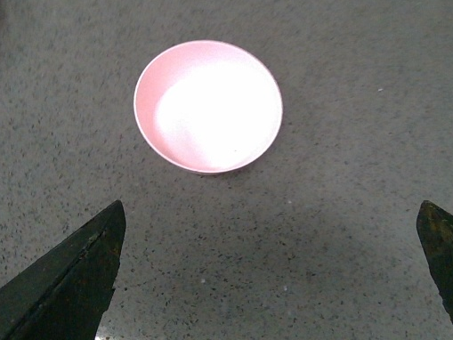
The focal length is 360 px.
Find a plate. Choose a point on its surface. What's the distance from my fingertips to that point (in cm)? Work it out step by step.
Where the fingertips would meet: at (263, 210), depth ≈ 10.0 cm
Plate: at (208, 100), depth ≈ 33.8 cm
Forward = object depth - fingertip depth = 33.8 - 10.0 = 23.8 cm
Right of the fingertips ≈ -3.3 cm
Down from the fingertips ≈ -5.2 cm
Total distance = √(forward² + right² + down²) = √(23.8² + (-3.3)² + (-5.2)²) = 24.6 cm
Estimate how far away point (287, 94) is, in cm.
35.7
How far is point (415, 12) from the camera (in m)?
0.440
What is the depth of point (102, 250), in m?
0.085
